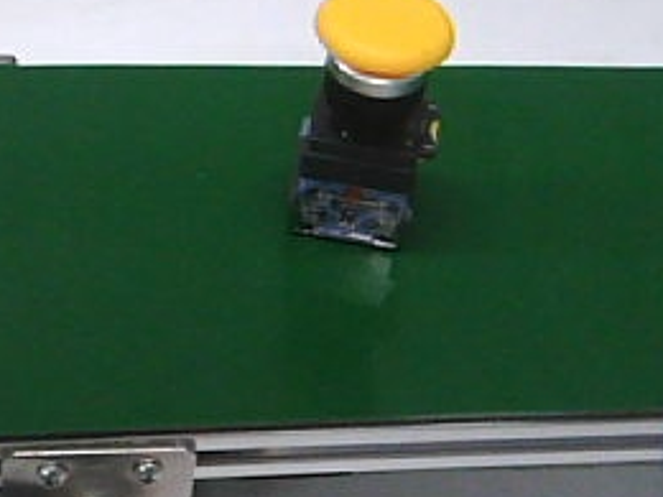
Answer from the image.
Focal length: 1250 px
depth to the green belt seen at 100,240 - 37 centimeters
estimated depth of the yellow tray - yellow tray not found
